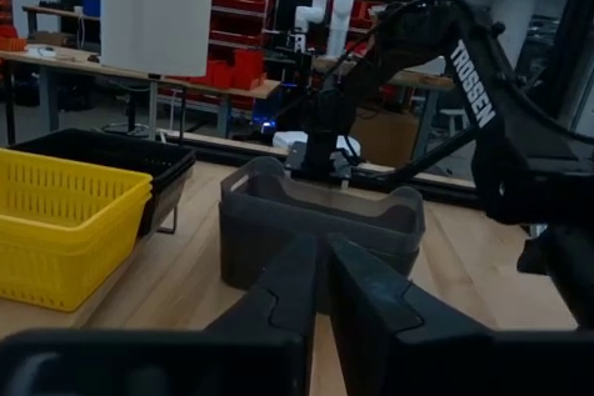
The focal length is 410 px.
Lateral offset, tool tip to the yellow basket at pixel (13,222)? No need to be exact. Use a full sentence. Answer: Measured left/right from the fingertips, the yellow basket at pixel (13,222) sits 18 centimeters left.
How big is the gap between the gripper tips and the black basket at pixel (156,156)? No need to be exact. Use a full sentence. Answer: The distance separating the black basket at pixel (156,156) from the fingertips is 39 centimeters.
By how much should the gripper move forward to bring its tips level with the yellow basket at pixel (13,222)? No need to be exact. Use a full sentence. Answer: Only counting the approach direction, the yellow basket at pixel (13,222) is forward of the fingertip plane by 13 centimeters.
